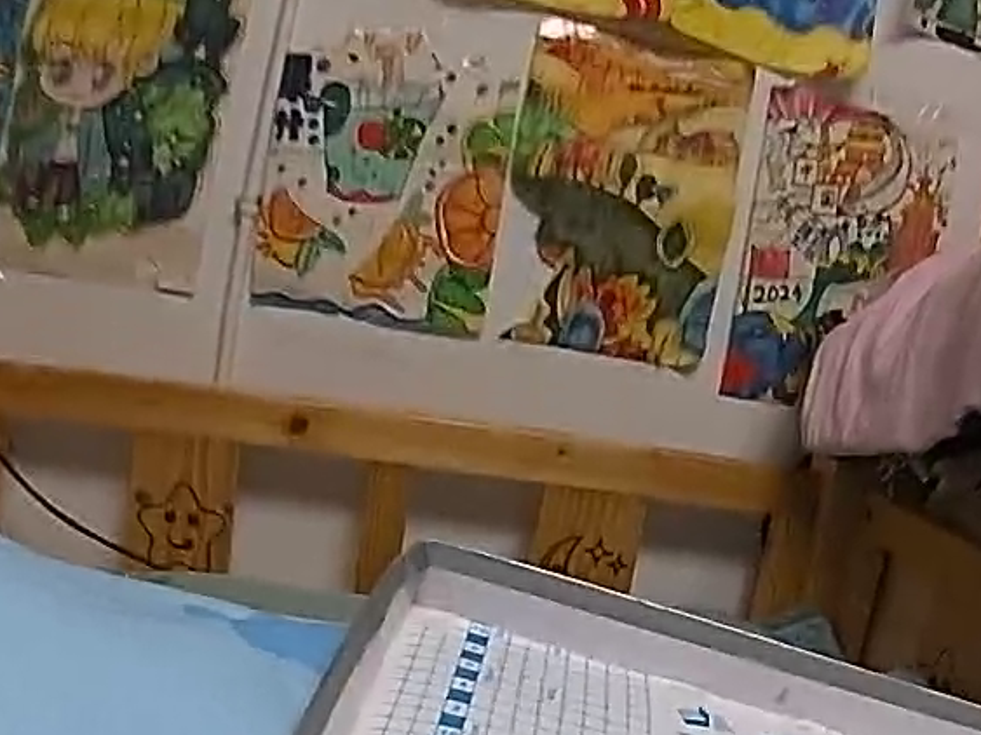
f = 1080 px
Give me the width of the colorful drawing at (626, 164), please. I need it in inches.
Probably around 10.0 in.
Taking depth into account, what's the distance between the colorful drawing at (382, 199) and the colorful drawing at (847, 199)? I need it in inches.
Somewhere around 21.2 in.
